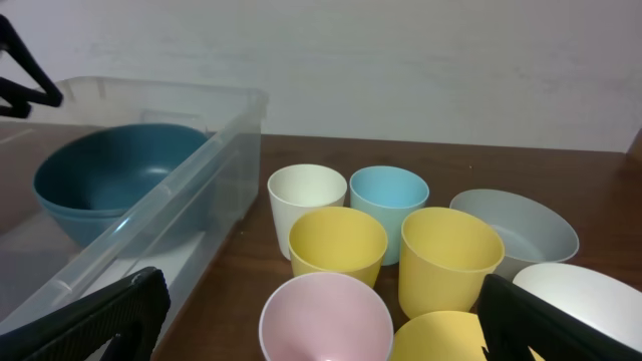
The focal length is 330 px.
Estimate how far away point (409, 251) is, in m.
0.244
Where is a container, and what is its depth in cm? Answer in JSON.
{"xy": [158, 101], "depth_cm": 41.3}
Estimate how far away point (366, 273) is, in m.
0.227
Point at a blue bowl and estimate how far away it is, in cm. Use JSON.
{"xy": [105, 169], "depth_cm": 37.3}
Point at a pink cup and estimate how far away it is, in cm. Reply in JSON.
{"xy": [326, 321], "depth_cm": 23.0}
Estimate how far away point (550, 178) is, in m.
0.502
